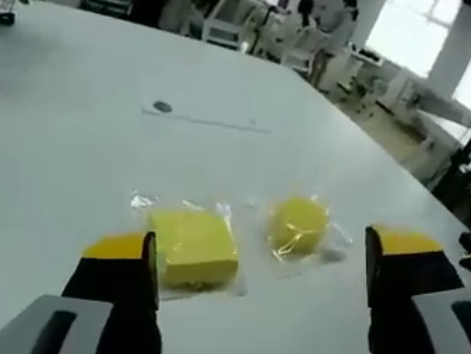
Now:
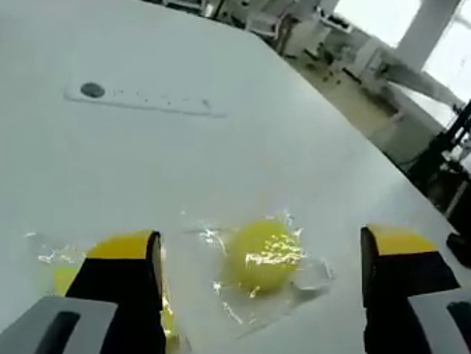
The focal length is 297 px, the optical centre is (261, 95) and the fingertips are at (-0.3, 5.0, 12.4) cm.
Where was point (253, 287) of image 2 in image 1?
[293, 245]
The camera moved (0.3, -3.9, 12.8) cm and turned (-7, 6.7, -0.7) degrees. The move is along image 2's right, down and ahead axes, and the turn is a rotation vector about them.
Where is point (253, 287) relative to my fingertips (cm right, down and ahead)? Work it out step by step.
Match in image 1: (293, 245)
Lens distortion: too large to triangulate
Depth by eye ≈ 25.7 cm
Right of the camera ≈ -0.8 cm
Down from the camera ≈ 19.6 cm
From the fingertips = (right, down, depth) − fingertips = (-0.8, 19.6, 25.7) − (-0.3, 5.0, 12.4) = (-0.5, 14.6, 13.3) cm
Between the fingers? no
